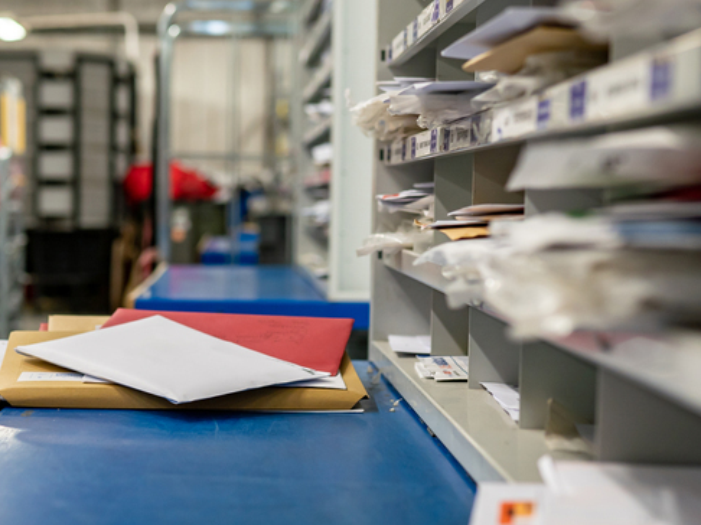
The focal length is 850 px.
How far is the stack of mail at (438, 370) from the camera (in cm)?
127.8
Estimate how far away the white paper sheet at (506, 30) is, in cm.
70.5
